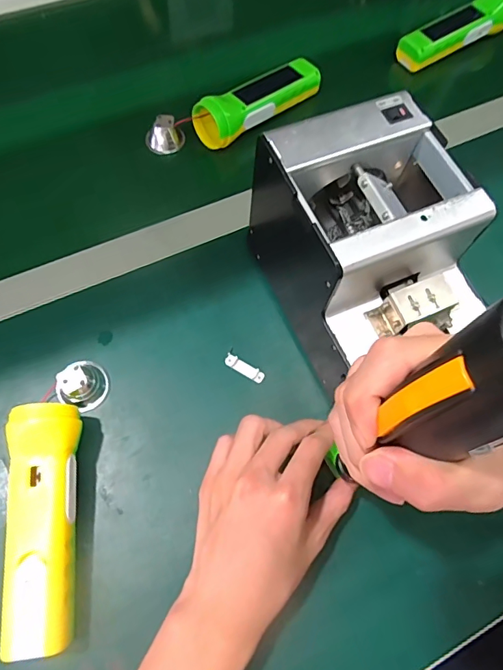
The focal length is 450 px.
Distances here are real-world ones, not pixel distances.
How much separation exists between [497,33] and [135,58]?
0.747 m

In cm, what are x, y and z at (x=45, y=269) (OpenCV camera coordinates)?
(-19.6, -6.3, 43.2)

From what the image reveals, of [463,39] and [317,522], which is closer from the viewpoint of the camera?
[317,522]

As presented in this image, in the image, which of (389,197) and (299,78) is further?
(299,78)

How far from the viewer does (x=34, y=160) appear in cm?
113.8

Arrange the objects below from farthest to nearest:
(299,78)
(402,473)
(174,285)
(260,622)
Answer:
1. (299,78)
2. (174,285)
3. (260,622)
4. (402,473)

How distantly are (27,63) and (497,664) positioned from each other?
126.8 centimetres

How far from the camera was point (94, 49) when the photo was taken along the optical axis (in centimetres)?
98.8

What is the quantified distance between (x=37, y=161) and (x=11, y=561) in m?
1.078

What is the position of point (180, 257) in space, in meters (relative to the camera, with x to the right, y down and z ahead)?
(-0.066, -0.072, 0.424)

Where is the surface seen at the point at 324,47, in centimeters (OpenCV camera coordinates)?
(13.7, -54.2, 85.5)

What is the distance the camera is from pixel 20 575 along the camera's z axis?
0.303 meters

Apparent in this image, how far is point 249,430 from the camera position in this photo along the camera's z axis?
337 millimetres

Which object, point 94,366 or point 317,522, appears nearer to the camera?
point 317,522

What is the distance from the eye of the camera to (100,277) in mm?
423

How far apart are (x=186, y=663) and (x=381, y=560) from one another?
0.160 m

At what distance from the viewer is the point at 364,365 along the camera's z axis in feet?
0.644

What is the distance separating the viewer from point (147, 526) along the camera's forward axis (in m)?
0.351

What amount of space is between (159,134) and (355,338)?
1.106ft

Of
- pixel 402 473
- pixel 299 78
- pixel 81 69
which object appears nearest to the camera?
pixel 402 473

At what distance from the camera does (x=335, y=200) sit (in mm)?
378

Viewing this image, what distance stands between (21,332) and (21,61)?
2.785 feet

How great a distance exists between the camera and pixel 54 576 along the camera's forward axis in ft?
0.995
